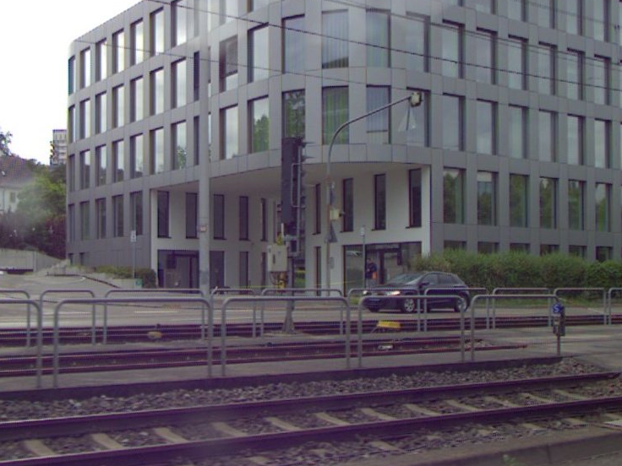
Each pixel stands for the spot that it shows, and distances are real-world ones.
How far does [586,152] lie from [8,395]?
47305mm

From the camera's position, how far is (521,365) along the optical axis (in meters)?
12.8

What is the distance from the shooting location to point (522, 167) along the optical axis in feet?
155

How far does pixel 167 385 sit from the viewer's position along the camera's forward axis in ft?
29.6

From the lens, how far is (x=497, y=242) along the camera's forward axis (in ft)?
150

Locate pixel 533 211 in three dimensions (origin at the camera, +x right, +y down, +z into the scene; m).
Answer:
(11.53, -1.08, 47.89)

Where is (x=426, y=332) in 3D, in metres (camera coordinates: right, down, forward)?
(2.20, 1.91, 17.30)

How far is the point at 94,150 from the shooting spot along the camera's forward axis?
56368 millimetres

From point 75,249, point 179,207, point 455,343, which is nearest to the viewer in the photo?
point 455,343

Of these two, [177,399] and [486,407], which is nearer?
[177,399]

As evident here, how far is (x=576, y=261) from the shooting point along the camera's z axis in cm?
4151

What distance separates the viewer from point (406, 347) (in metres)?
13.7

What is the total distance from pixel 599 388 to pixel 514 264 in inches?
1103

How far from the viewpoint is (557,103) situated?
49.7m

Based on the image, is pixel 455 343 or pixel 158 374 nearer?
pixel 158 374

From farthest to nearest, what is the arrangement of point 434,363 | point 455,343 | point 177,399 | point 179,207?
point 179,207, point 455,343, point 434,363, point 177,399

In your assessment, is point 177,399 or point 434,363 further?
point 434,363

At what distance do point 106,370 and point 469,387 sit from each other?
14.5 feet

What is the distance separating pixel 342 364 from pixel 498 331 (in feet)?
24.1

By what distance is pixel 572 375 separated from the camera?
1208cm

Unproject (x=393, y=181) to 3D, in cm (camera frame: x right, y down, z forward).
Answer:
(396, -253, 4412)

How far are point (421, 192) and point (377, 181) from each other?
29.3 feet

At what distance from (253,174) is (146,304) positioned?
2102 centimetres
